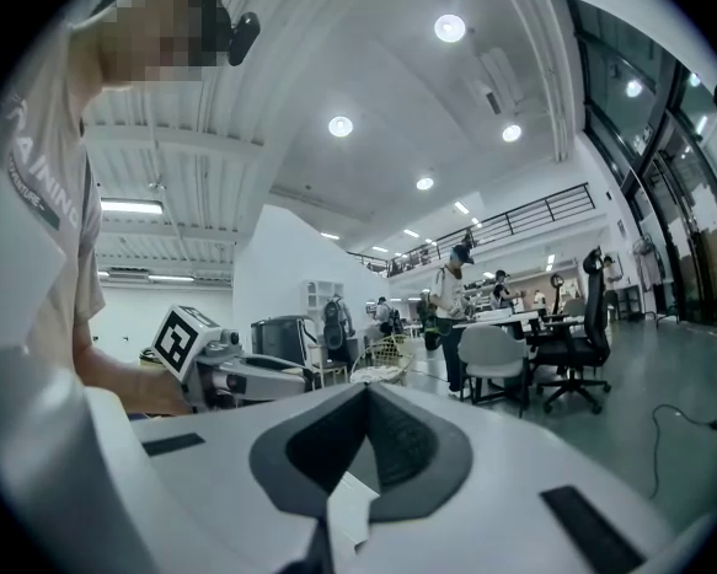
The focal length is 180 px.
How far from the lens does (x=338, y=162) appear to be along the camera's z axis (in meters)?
4.817

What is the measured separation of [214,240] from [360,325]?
11.056 ft

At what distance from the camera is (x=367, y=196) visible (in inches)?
248.42

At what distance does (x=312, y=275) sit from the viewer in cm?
383.4

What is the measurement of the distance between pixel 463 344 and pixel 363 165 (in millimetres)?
5606

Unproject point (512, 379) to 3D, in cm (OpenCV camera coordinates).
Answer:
(152.1, 92.3, 138.9)

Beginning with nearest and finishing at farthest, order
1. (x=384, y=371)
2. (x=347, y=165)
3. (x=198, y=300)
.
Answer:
1. (x=384, y=371)
2. (x=198, y=300)
3. (x=347, y=165)

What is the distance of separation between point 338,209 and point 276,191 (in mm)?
2367

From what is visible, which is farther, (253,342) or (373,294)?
(373,294)

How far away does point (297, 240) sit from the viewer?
3760mm

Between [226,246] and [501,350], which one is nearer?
[501,350]

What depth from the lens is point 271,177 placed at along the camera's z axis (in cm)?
159.9

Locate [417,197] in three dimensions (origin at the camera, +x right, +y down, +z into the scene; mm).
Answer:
(2150, -3336, 6280)

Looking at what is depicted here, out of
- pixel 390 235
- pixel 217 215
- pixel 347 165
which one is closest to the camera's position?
pixel 217 215

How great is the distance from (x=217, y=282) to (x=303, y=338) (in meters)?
3.904

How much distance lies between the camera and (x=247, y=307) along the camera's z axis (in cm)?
246.7

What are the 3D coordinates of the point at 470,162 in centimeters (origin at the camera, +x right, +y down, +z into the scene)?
(349.4, -398.4, 467.6)

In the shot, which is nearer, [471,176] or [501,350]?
[501,350]

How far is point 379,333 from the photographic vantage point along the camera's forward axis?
13.182ft

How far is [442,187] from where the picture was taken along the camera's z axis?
225.08 inches

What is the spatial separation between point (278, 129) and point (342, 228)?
7086 mm

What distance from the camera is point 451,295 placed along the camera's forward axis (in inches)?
67.97

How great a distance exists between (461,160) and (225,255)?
6993 mm
